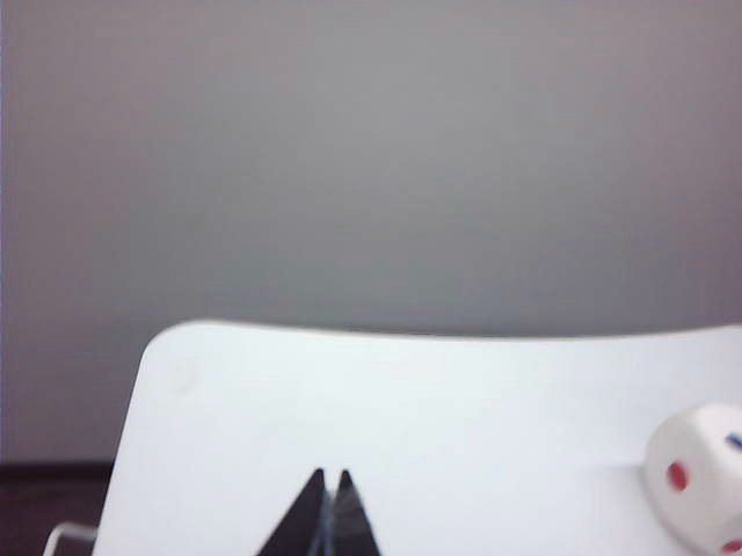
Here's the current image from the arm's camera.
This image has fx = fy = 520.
Q1. Which side of the fingers is the dice on, and how far over?
A1. 222 millimetres right.

Q2. How far is the dice from where the picture was taken?
A2. 362 millimetres.

